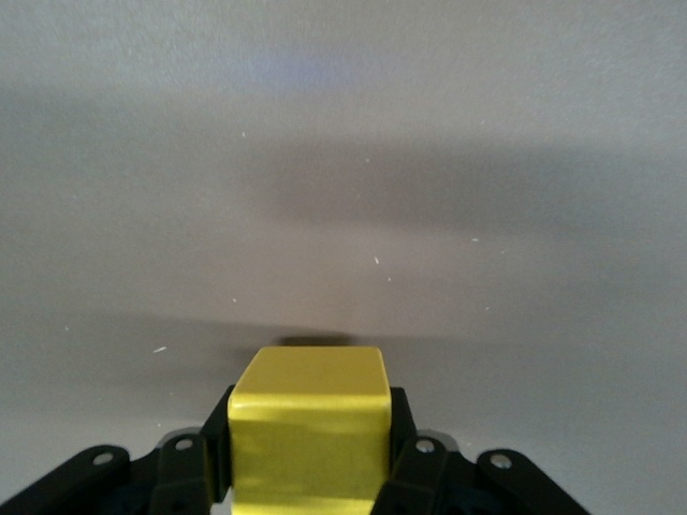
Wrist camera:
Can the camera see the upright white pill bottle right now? no
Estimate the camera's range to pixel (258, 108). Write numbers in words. fifteen centimetres
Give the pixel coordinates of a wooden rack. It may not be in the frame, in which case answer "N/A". N/A
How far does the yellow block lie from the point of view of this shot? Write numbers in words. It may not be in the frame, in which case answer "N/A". twelve centimetres
